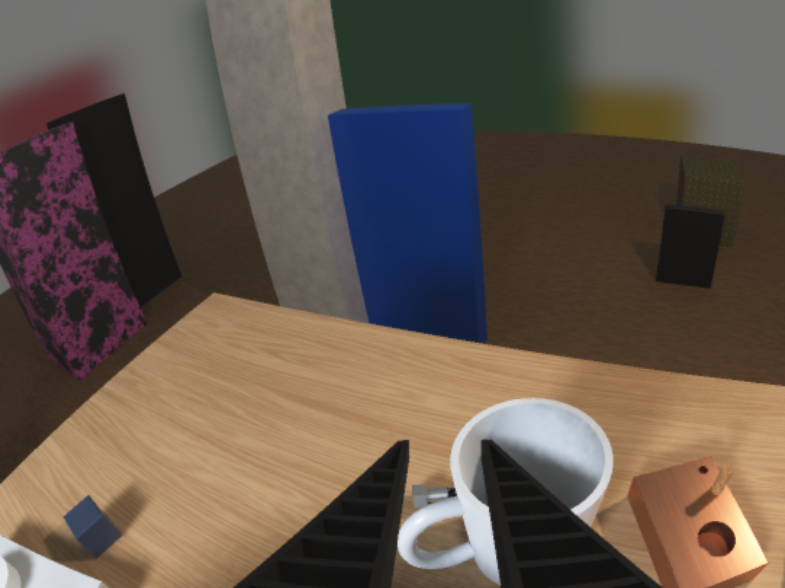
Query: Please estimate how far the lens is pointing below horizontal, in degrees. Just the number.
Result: 32
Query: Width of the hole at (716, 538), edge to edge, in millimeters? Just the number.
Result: 25
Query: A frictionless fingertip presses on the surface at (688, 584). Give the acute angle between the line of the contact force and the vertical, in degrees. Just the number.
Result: 1
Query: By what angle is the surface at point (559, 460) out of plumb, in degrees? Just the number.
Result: 4
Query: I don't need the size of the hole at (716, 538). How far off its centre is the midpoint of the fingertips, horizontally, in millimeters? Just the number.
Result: 147
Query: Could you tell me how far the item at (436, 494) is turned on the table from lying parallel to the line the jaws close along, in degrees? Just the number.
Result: 3
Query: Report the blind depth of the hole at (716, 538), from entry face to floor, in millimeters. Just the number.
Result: 14
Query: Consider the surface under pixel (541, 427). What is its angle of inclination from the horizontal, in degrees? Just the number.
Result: 86
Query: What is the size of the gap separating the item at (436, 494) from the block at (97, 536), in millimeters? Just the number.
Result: 228
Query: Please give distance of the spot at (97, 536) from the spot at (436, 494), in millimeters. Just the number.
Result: 254
